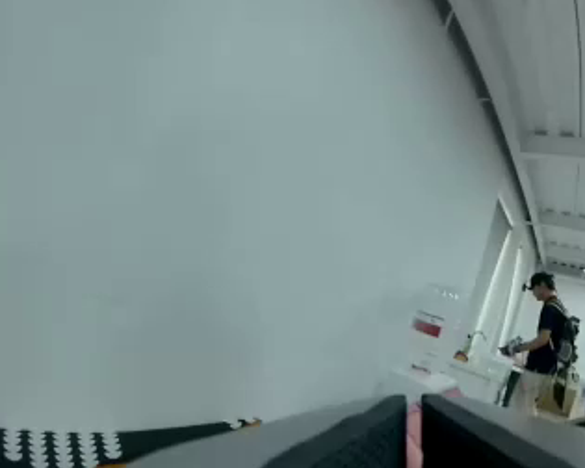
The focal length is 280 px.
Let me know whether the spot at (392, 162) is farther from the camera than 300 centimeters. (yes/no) No.
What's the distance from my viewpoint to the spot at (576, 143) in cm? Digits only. 147.2
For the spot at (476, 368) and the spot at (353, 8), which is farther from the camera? spot at (476, 368)
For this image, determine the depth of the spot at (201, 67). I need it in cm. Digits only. 71.0
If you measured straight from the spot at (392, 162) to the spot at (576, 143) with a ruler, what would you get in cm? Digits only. 188.9
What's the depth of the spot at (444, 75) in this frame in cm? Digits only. 132.3
